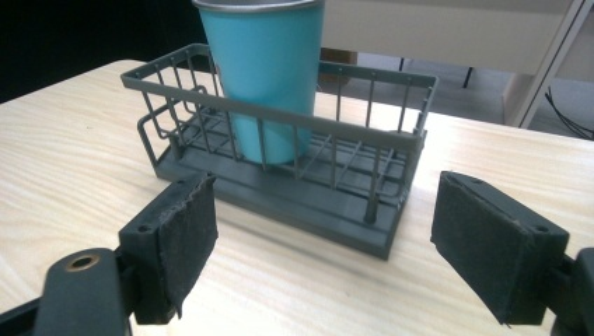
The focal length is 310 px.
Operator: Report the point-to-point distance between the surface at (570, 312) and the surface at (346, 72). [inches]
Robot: 8.5
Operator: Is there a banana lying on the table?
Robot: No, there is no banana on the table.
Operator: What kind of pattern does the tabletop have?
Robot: Light wood grain
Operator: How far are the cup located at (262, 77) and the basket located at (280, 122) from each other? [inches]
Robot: 1.2
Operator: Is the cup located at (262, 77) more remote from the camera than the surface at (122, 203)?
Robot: No
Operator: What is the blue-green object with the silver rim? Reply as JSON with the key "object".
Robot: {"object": "cup"}
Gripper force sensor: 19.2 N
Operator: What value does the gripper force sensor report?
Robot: The gripper force sensor reports 19.2 N.
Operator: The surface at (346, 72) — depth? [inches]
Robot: 9.8
